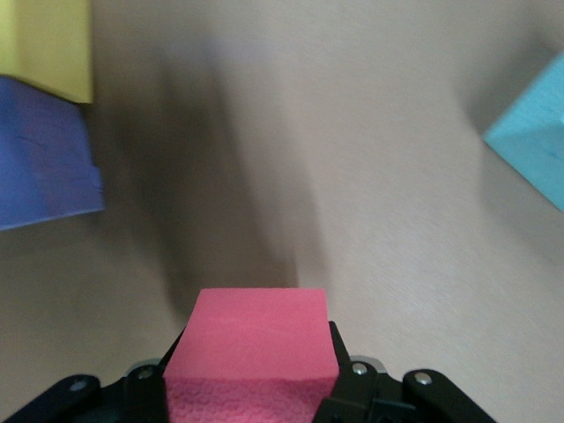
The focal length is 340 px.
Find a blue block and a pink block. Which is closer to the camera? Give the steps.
Blue block: at (49, 178), depth ~ 15.2 cm
Pink block: at (253, 360), depth ~ 10.9 cm
Comparison: 10.9 < 15.2
Answer: pink block
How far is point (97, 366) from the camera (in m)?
0.210
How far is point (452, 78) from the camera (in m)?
0.185
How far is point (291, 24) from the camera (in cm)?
18.7
